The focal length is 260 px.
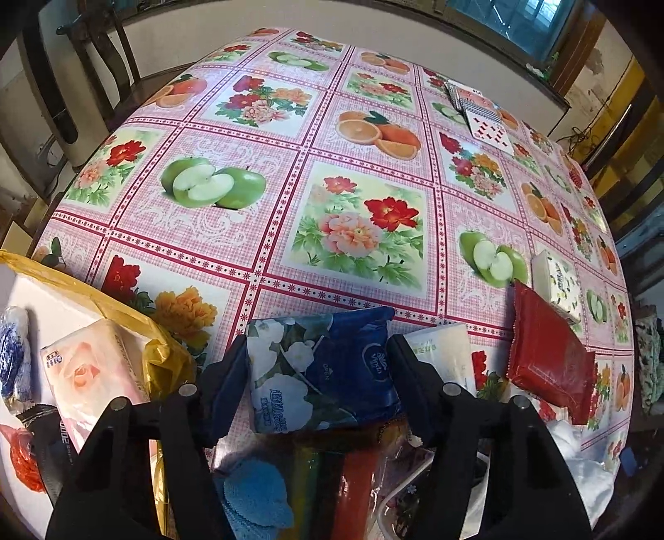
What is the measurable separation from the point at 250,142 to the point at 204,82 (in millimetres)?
134

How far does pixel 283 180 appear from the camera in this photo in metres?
0.186

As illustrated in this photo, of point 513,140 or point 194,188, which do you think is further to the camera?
point 513,140

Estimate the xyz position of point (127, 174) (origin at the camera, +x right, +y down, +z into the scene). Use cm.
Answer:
(-16.4, -8.4, 16.1)

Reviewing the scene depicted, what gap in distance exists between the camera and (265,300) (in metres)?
0.150

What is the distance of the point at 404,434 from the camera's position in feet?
0.413

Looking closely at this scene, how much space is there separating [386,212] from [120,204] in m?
0.210

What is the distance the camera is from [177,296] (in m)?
0.141

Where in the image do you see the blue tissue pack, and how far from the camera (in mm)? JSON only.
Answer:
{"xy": [321, 374], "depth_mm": 103}

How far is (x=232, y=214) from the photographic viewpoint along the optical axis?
0.550 ft

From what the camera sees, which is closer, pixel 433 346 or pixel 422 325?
pixel 433 346

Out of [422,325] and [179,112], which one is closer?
[422,325]

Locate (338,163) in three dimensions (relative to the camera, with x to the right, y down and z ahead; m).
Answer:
(0.016, -0.091, 0.201)

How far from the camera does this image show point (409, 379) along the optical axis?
3.37 inches

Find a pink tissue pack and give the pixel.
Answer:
(89, 369)

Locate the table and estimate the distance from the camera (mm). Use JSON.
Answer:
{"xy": [373, 137], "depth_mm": 224}

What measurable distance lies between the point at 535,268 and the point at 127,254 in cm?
34.7

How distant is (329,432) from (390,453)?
0.150ft

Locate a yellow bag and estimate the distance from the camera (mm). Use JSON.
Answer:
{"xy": [162, 357], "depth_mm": 89}

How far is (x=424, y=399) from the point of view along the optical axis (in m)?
0.073

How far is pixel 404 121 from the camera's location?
24.8cm
